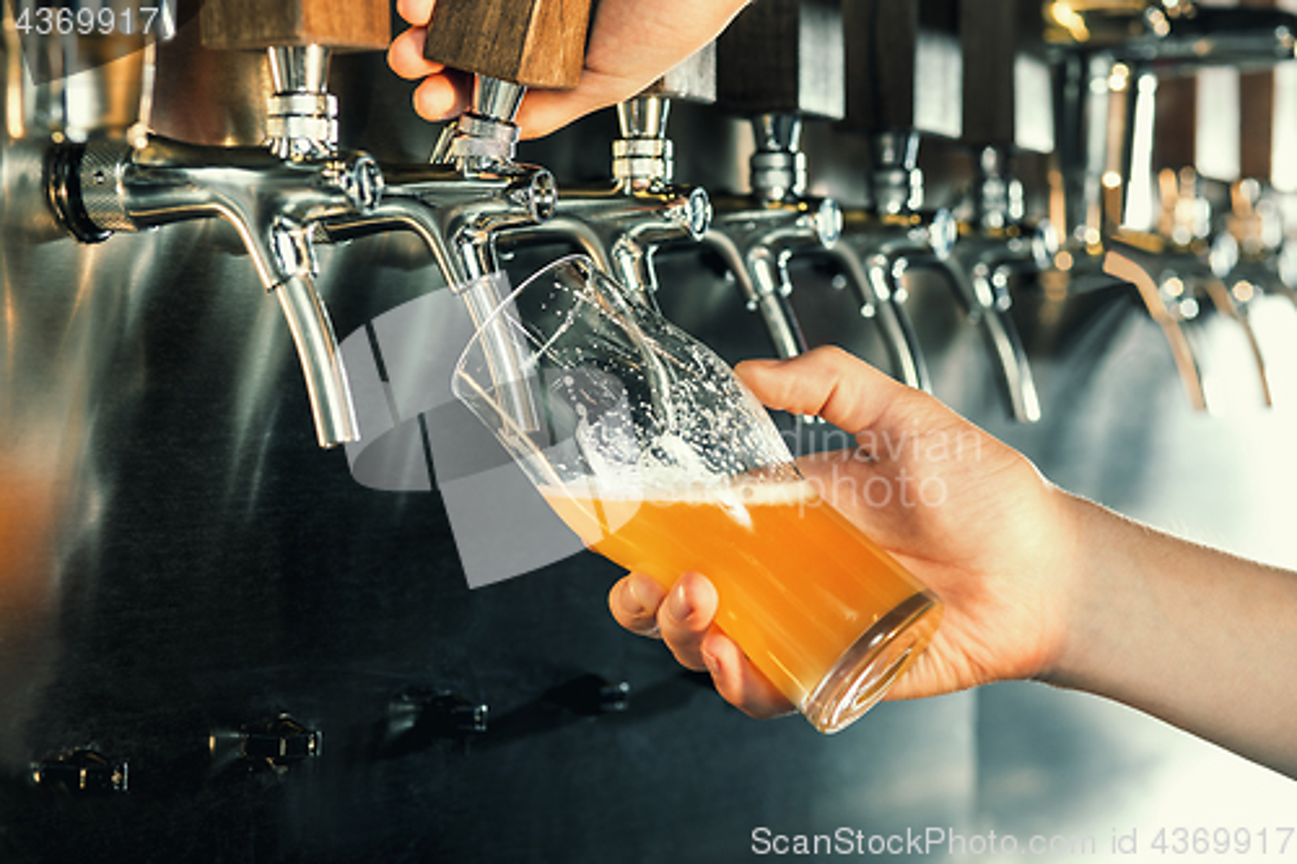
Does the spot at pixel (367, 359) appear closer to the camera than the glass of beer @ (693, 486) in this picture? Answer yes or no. no
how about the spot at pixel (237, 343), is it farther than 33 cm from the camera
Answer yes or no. yes
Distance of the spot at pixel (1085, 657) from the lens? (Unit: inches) 25.7 in
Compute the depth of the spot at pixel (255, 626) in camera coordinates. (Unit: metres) 0.619 m
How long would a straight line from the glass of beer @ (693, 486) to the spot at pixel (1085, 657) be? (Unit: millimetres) 202 mm
